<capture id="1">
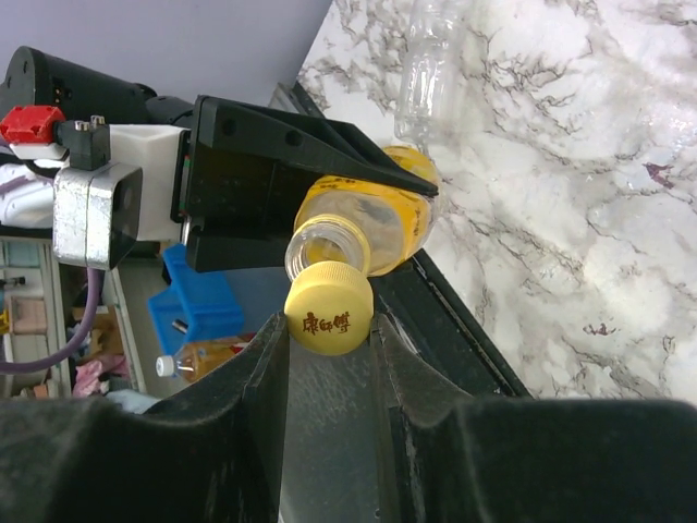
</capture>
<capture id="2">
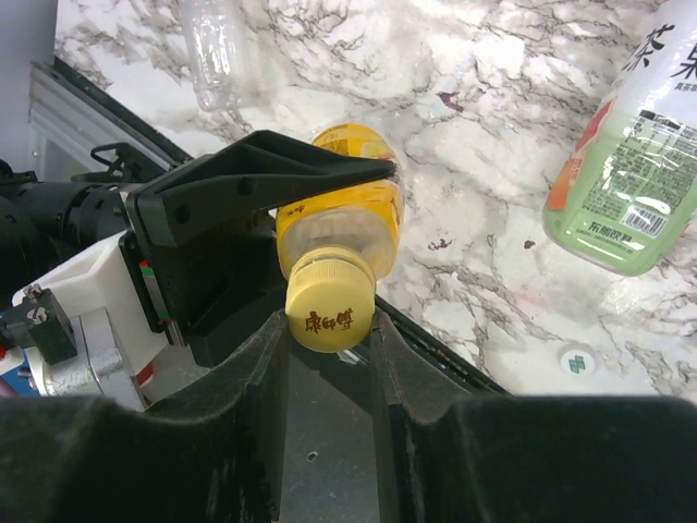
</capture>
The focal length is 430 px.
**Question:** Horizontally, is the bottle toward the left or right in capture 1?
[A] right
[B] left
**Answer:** [B]

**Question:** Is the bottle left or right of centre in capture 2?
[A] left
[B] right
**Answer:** [B]

